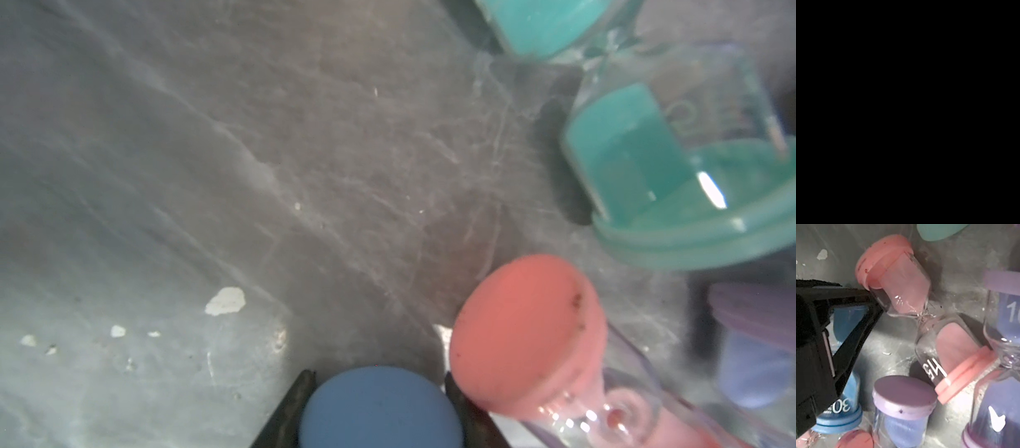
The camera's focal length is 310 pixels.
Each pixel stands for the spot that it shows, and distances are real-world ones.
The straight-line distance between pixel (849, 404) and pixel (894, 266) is 108 mm.
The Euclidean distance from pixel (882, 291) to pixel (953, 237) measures 59 mm.
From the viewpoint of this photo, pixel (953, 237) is 206 mm away.
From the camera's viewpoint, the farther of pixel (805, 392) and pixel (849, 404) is pixel (849, 404).
